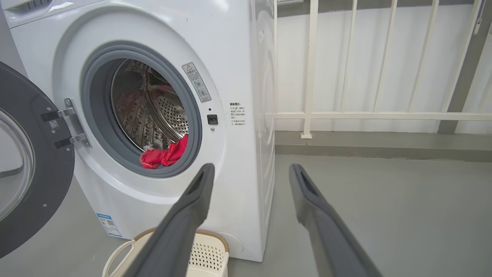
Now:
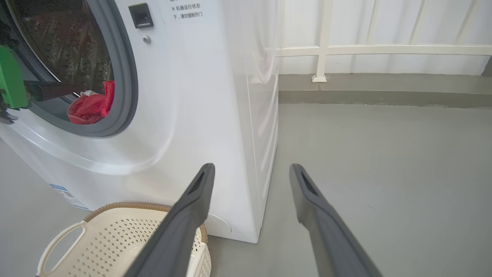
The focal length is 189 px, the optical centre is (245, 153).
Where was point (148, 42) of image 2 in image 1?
[213, 130]
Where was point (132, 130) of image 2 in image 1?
[186, 173]
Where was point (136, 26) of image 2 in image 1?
[208, 123]
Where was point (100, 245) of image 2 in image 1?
hidden
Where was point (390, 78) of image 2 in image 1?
[362, 136]
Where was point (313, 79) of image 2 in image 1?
[301, 136]
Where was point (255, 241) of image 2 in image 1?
[260, 260]
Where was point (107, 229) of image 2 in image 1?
hidden
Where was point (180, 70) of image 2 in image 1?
[229, 144]
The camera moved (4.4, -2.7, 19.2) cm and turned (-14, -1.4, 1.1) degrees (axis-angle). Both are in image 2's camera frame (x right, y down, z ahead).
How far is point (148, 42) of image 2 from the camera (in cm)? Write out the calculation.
Same point in image 1: (213, 130)
Lens distortion: small
Corrected for the turn = (213, 130) rotated by (14, 1.4, -1.1) degrees = (215, 82)
Shift in x = 215 - 148 = 67 px
Pixels from centre = 215 - 245 = -30 px
Depth = (focal length × move right - pixels from centre × move ahead) / shift = (189 × 4.4 - (-30) × 19.2) / 67 = (831.6 - (-576)) / 67 = 1407.6 / 67 = 21.0 cm
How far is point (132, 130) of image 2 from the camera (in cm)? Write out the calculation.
Same point in image 1: (186, 173)
Lens distortion: small
Corrected for the turn = (186, 173) rotated by (14, 1.4, -1.1) degrees = (191, 128)
Shift in x = 191 - 132 = 59 px
Pixels from centre = 191 - 245 = -54 px
Depth = (focal length × move right - pixels from centre × move ahead) / shift = (189 × 4.4 - (-54) × 19.2) / 59 = (831.6 - (-1036.8)) / 59 = 1868.4 / 59 = 31.7 cm
